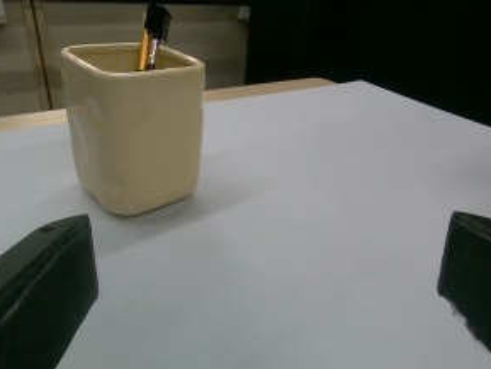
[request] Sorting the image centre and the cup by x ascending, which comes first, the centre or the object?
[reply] The object.
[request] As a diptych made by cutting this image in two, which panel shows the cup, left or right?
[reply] Left.
